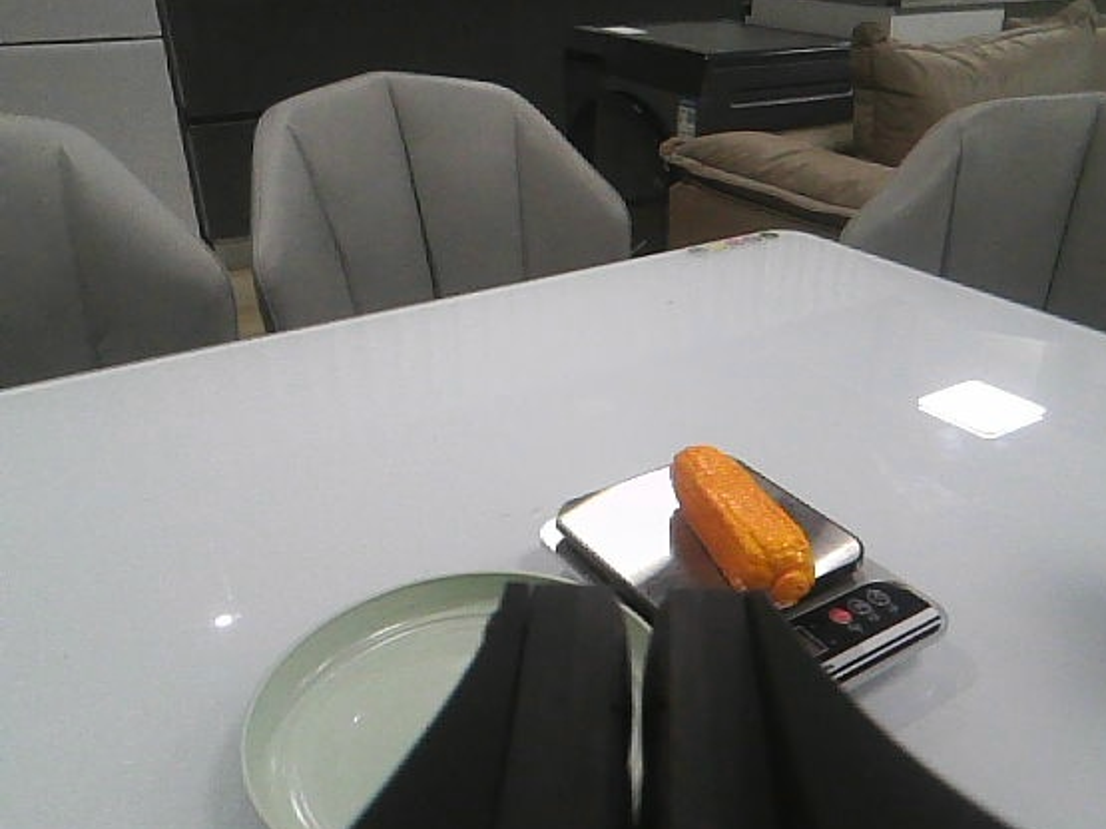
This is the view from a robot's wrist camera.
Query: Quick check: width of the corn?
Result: 4.3 cm.
